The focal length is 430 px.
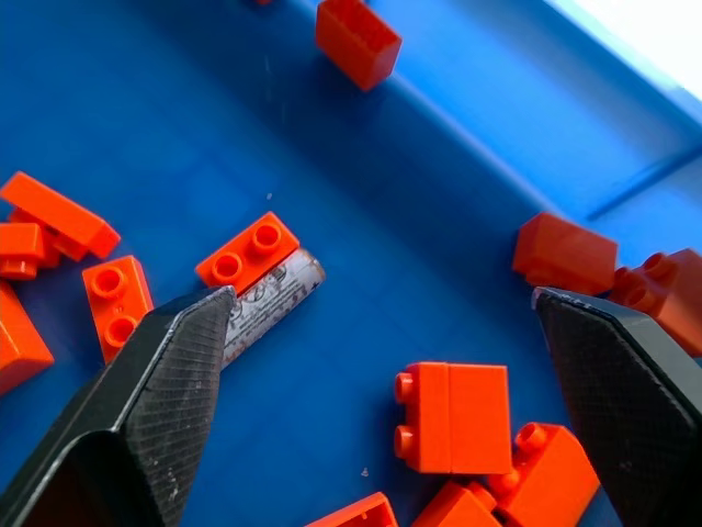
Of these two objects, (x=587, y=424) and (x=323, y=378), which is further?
(x=323, y=378)

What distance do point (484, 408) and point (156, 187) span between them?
0.139 m

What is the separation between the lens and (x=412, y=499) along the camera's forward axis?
0.459 feet

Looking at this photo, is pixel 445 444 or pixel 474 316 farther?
pixel 474 316

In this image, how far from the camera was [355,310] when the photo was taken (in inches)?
6.21

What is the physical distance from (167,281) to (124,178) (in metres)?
0.044

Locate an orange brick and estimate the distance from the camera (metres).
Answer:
[246, 250], 0.144 metres

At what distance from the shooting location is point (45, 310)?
14.2 centimetres

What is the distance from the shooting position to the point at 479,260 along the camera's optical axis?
0.172 metres

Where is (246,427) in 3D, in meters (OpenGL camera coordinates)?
(-0.032, -0.053, -0.140)

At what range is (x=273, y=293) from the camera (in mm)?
143

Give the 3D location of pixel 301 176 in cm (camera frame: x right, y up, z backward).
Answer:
(-1.8, 3.4, -17.2)

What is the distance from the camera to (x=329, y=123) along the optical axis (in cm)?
18.1

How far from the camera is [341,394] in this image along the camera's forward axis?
0.148 metres

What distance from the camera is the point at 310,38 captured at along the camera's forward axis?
191 mm

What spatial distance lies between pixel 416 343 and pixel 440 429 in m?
0.033

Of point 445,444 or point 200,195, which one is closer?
point 445,444

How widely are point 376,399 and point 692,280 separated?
115mm
